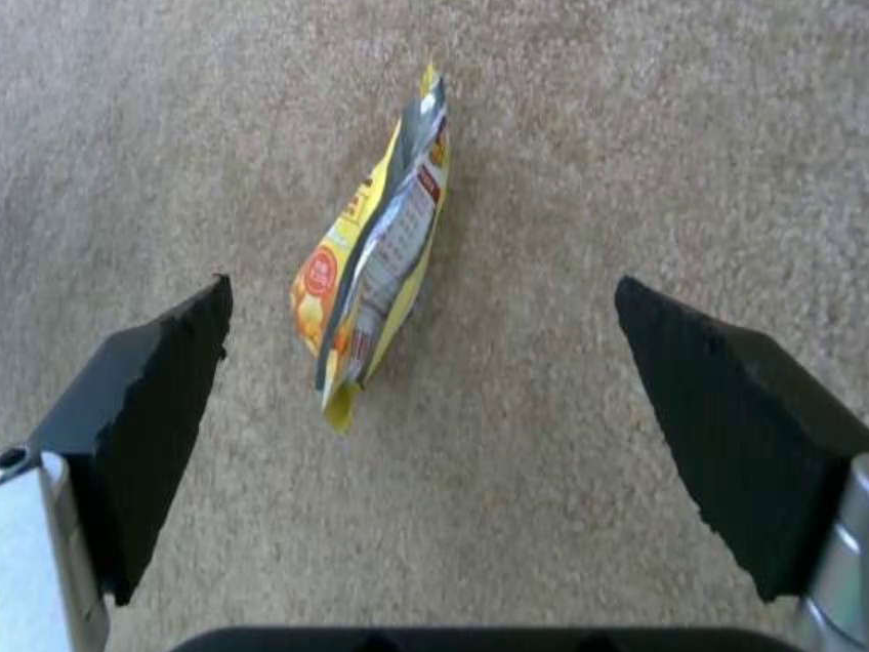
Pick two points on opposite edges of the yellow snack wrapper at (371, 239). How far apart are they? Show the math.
True size ≈ 4.3 cm
Endpoints: (336, 220), (426, 269)
Size in pixels = √((426 − 336)² + (269 − 220)²) = 102 px
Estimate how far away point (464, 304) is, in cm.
21.0
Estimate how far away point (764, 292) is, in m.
0.169
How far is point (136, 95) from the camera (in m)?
0.314
